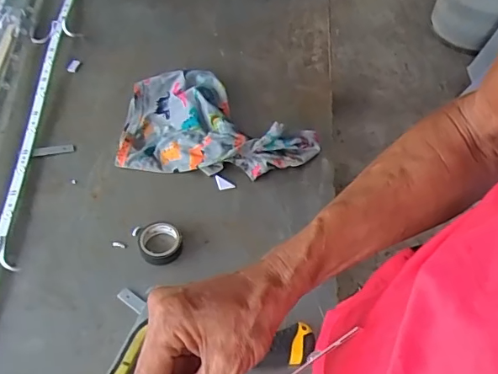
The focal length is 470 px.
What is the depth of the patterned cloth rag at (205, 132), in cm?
72.9
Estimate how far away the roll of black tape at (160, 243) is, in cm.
59.4
